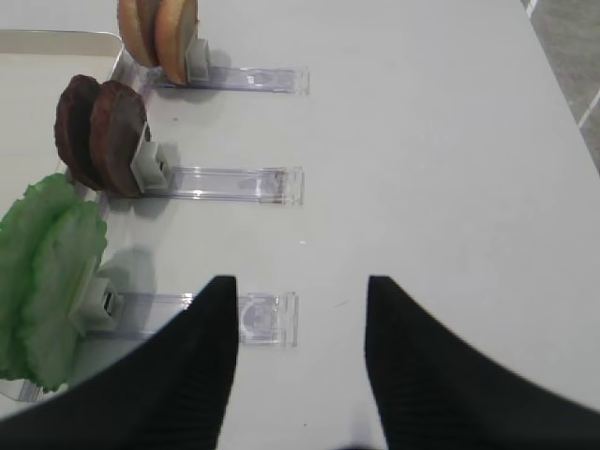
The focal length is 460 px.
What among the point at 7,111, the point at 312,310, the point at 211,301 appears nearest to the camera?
the point at 211,301

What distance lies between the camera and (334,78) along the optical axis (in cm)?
49.9

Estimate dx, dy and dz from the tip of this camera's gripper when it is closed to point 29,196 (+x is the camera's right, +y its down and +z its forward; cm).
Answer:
(-14.6, -3.3, 12.5)

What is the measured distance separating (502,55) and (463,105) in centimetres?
10.5

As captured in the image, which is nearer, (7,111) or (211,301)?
(211,301)

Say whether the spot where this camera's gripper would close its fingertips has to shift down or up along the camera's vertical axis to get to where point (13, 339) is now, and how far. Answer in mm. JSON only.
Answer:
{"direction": "down", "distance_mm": 41}

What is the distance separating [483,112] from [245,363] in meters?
0.338

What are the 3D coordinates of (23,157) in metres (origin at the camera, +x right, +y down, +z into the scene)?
(-0.258, -0.048, 0.428)

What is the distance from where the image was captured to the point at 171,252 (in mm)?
369

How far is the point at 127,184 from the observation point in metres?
0.365

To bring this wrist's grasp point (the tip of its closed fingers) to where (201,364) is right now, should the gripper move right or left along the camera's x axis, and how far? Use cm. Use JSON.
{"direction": "left", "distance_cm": 1.8}

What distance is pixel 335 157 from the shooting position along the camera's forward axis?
431 millimetres

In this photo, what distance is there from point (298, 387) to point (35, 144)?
1.101 feet

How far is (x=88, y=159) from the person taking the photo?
34.5cm

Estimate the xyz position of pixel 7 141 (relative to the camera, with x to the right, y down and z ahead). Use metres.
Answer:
(-0.281, -0.066, 0.441)

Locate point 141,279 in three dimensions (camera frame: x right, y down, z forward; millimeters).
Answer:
(-124, 54, 354)

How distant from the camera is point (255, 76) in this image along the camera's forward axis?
0.499 m

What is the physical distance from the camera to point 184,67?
17.85 inches

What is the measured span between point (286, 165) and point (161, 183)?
0.367ft

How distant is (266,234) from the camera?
0.379 m

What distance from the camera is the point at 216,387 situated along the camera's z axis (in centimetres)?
9.7

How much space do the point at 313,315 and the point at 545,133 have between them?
297 mm

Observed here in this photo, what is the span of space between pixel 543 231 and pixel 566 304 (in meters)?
0.065

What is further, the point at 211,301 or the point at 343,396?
the point at 343,396

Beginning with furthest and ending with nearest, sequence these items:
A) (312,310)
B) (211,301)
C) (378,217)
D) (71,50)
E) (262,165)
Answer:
1. (71,50)
2. (262,165)
3. (378,217)
4. (312,310)
5. (211,301)

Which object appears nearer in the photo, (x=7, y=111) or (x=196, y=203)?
(x=196, y=203)

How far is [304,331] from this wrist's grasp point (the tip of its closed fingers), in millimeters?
217
